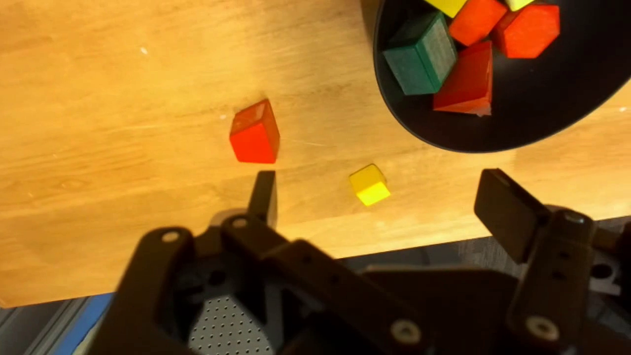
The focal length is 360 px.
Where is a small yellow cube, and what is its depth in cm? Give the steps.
Location: (369, 185)
Edge pixels: (360, 168), (378, 201)
Apparent size = √((378 − 360)² + (201 − 168)²) = 38 px
Actual size ≈ 3.6 cm
Distance = focal length × actual size ÷ apparent size = 360 × 3.6 ÷ 38 = 34.1 cm
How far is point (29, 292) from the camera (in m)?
0.429
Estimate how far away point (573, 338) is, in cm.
6.5
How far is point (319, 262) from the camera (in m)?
0.085
